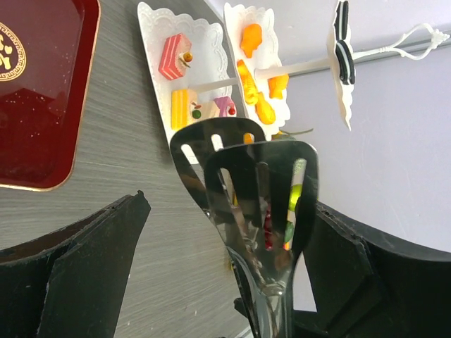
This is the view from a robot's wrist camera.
Operator: After the wrist spins the camera 180 degrees about its viewing axis, where does the dark red tray near 49,35 appear, right or left?
Robot: right
Operator: If you pull the dark red tray near 49,35 toward the centre of the photo, on which side of it are you, left or right?
Robot: right
